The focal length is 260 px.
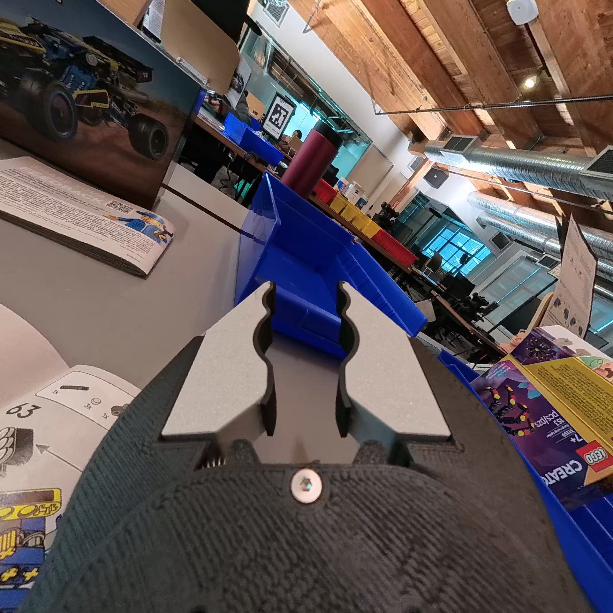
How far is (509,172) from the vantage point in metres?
3.854

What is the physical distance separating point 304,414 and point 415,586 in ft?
0.595

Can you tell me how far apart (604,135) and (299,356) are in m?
4.938

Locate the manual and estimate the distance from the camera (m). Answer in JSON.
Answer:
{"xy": [66, 404], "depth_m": 0.109}

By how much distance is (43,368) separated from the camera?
122 mm

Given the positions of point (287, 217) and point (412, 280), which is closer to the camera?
point (287, 217)

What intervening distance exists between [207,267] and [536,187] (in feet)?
21.462

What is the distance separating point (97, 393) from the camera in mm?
119

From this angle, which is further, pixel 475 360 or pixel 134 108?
pixel 475 360

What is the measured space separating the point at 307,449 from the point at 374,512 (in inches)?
6.22

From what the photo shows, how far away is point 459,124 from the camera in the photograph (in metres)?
4.851

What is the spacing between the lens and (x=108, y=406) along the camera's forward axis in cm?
11.7

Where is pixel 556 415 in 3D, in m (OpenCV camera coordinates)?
(0.263, 0.115, 0.271)

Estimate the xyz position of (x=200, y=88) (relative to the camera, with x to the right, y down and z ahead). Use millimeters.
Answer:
(-101, -208, 245)

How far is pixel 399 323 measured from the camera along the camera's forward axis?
0.326 metres

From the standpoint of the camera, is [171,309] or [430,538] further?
[171,309]

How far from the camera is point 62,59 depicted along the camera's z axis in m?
0.214

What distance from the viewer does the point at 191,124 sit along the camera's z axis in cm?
27.3
